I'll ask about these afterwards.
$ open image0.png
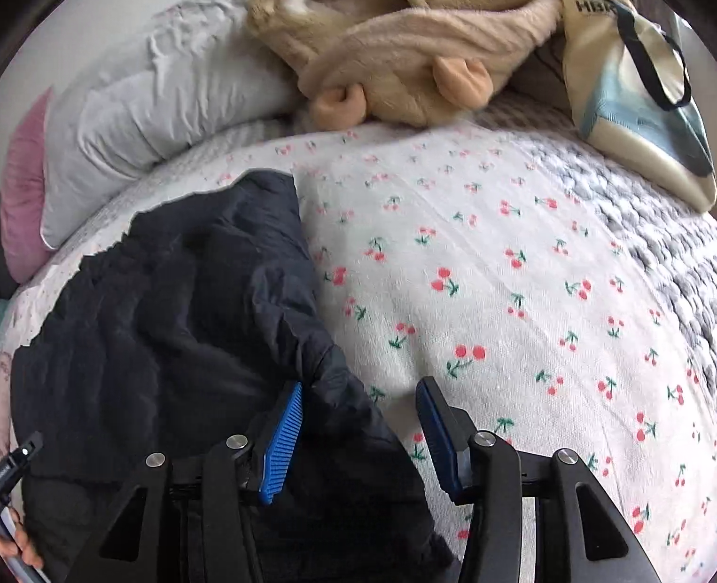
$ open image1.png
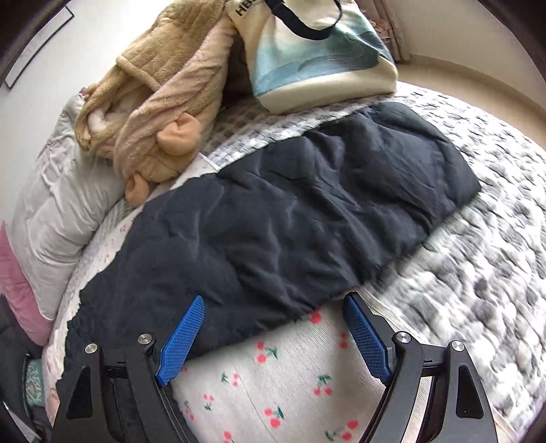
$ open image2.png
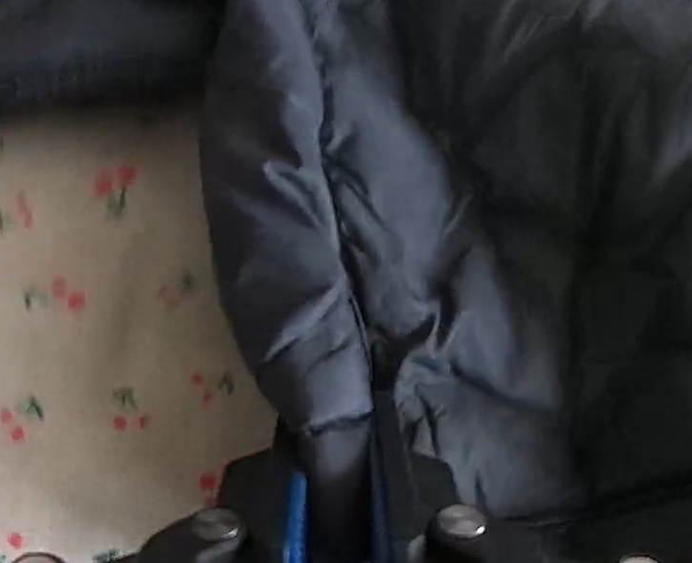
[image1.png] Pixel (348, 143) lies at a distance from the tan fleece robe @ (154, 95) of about thirty-two centimetres.
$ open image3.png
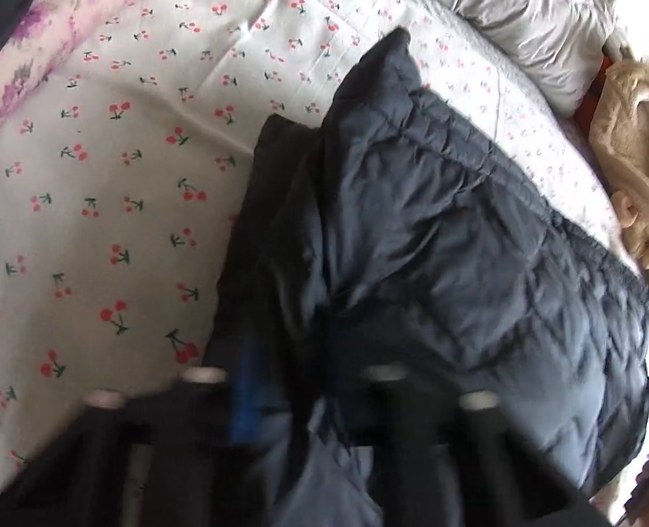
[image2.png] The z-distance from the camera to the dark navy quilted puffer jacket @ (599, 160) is nineteen centimetres.
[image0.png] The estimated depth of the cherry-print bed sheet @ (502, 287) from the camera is thirteen centimetres.
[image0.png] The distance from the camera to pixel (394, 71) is twenty-five centimetres.
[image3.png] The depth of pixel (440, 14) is forty-three centimetres.
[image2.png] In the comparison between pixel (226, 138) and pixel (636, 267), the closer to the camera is pixel (226, 138).
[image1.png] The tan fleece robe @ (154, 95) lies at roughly twenty-four centimetres from the camera.
